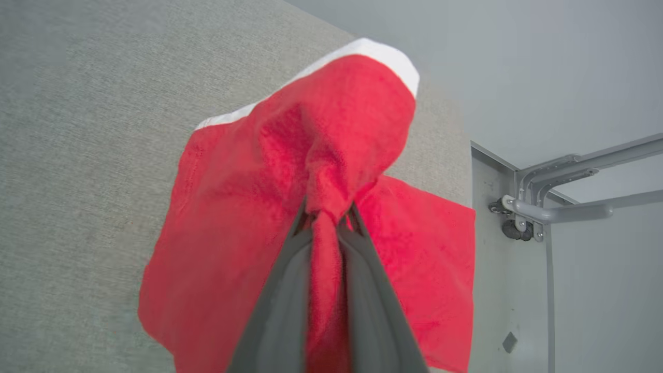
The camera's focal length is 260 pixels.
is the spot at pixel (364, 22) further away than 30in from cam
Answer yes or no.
no
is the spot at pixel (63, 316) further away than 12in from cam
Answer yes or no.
no
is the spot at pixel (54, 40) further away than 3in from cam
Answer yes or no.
yes
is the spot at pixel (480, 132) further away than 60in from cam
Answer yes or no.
no
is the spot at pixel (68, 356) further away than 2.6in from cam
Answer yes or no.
yes
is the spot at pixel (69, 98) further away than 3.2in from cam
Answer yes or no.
yes
